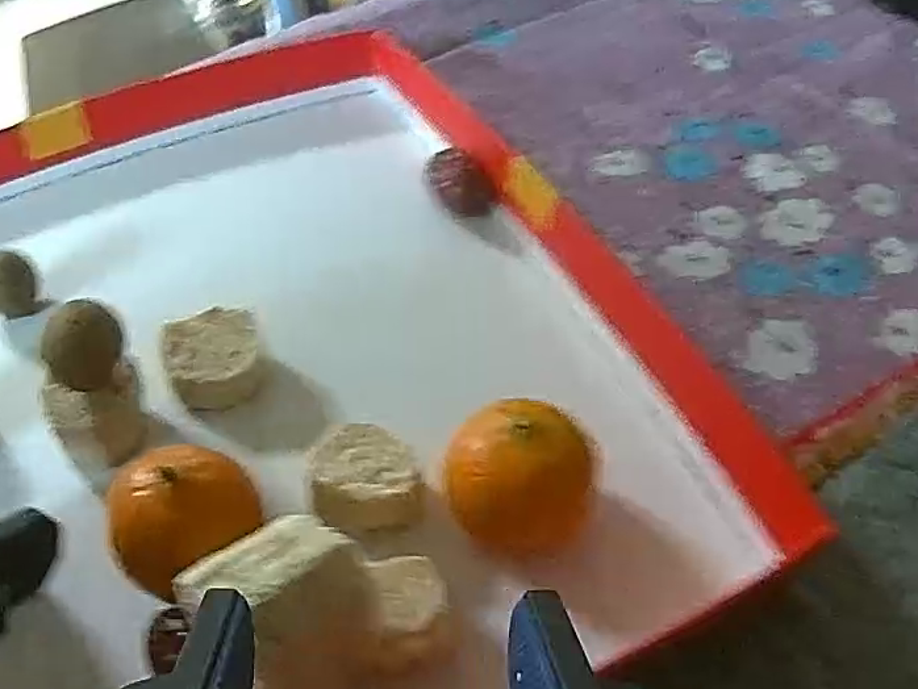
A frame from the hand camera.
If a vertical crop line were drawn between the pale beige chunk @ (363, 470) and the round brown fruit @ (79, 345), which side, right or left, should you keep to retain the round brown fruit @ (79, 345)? left
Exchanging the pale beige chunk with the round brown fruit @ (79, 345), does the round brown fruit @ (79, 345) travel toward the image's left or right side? right
